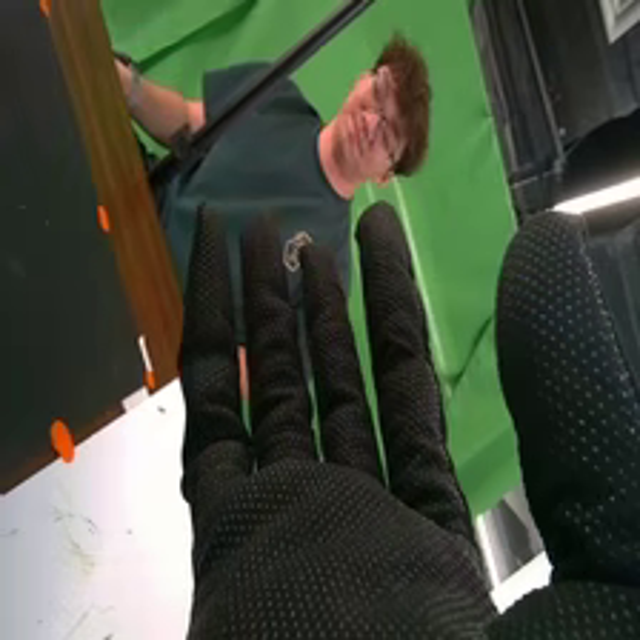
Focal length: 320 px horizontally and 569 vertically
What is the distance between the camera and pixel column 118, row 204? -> It's roughly 391 mm from the lens.
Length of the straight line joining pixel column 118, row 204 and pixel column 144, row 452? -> Best guess: 182 mm.
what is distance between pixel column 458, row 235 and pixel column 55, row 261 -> Roughly 1384 mm.
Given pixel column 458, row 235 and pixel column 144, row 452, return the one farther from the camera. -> I think pixel column 458, row 235.
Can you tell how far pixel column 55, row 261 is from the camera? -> That's 279 mm.
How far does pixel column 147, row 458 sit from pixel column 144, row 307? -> They're about 114 mm apart.
